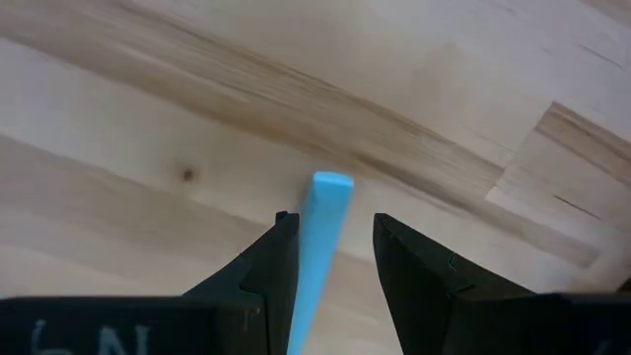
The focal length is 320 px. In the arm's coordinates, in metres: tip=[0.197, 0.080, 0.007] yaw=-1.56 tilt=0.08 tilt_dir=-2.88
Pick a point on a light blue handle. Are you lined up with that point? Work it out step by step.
Light blue handle: at (317, 247)
Spot straight below the gripper: (341, 213)
Error right in the picture ≈ -0.008 m
Error up in the picture ≈ -0.015 m
Picture right, in the arm's axes = (cos(yaw), sin(yaw)) = (cos(-1.56), sin(-1.56)) = (0.011, -1.000)
Picture up, in the arm's axes = (-sin(yaw), cos(yaw)) = (1.000, 0.011)
Move = error right · picture right + error up · picture up = -0.008 · (0.011, -1.000) + (-0.015) · (1.000, 0.011) = (-0.015, 0.008) m
Target = tip + move = (0.197, 0.080) + (-0.015, 0.008) = (0.182, 0.088) m
Distance to move = √((-0.015)² + 0.008²) = 0.017 m
Lined up (within 0.02 m)? 0.017 < 0.02, so yes
